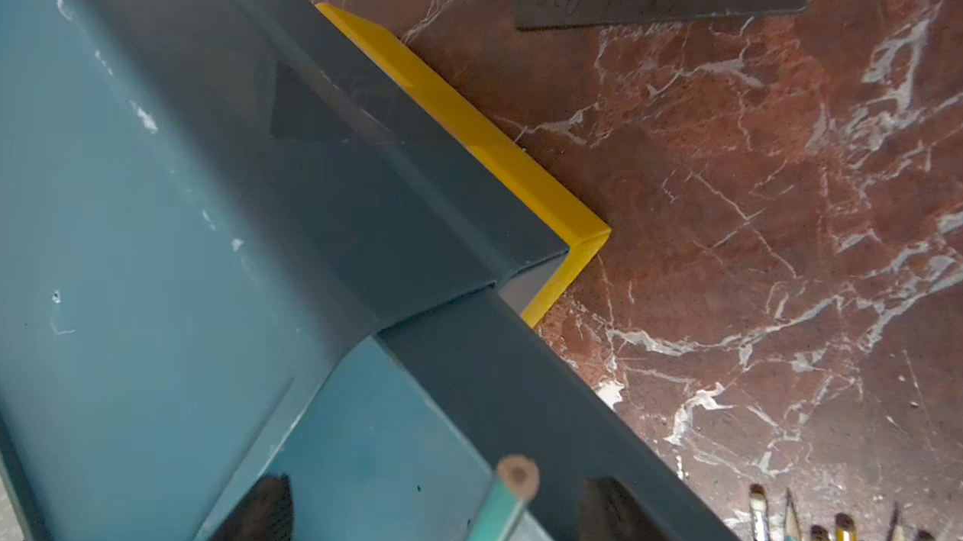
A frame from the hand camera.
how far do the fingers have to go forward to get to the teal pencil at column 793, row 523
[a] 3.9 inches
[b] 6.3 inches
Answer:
a
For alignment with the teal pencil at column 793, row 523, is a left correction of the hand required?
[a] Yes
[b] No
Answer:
b
